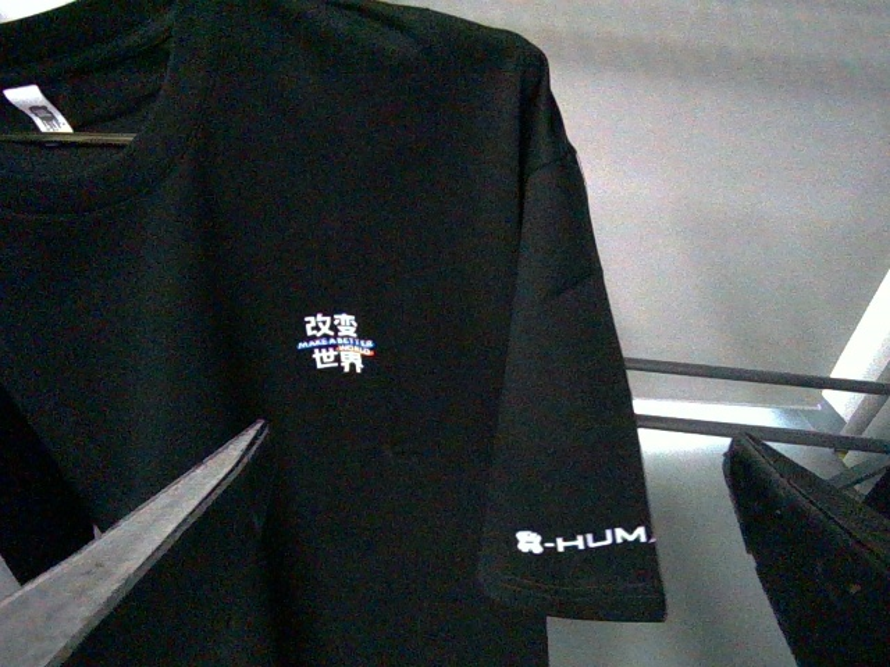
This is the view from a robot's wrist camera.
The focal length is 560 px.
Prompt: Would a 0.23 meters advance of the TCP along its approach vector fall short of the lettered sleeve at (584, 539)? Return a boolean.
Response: False

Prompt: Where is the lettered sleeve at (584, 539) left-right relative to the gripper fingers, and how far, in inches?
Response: 2 inches to the right.

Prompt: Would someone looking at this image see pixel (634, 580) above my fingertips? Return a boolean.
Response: False.

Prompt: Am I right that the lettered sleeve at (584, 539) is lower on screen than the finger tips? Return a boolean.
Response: True.

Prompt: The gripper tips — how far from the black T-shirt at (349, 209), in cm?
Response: 21 centimeters.

